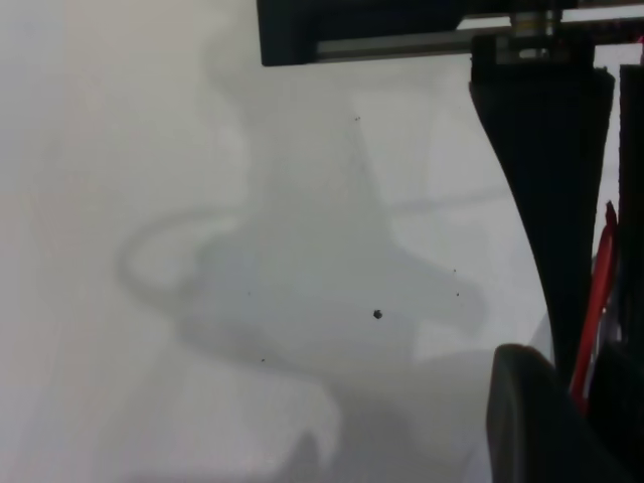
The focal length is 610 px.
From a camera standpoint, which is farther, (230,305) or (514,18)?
(230,305)

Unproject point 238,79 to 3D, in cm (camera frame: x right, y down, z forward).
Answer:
(-4.7, -8.8, 32.1)

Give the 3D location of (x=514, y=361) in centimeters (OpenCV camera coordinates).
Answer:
(3.5, 2.1, 11.6)

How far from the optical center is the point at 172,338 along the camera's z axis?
26.8 cm

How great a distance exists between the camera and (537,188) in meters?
0.132

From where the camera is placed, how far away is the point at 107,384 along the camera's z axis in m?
0.257

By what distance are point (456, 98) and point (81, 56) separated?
19.7 cm

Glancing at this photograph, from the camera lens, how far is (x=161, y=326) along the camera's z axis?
0.269 metres

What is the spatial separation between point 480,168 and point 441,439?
0.470 ft

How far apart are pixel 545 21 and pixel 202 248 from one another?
0.193 meters

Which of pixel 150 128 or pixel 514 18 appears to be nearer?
pixel 514 18

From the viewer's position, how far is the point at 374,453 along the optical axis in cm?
26.7

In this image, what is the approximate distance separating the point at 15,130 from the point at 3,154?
1.3 cm

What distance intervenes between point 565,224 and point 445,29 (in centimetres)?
5.3

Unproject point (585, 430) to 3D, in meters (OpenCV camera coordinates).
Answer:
(0.049, 0.034, 0.118)

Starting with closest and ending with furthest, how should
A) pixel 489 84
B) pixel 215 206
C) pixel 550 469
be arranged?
pixel 550 469
pixel 489 84
pixel 215 206

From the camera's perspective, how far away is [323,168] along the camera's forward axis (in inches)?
12.28

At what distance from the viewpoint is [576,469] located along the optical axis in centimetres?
8.6

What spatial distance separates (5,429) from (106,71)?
17.1 centimetres

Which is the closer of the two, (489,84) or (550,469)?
(550,469)

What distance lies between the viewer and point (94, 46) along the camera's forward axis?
1.020 feet

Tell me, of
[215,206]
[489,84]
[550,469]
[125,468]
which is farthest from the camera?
[215,206]

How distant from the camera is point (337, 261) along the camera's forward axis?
295 millimetres
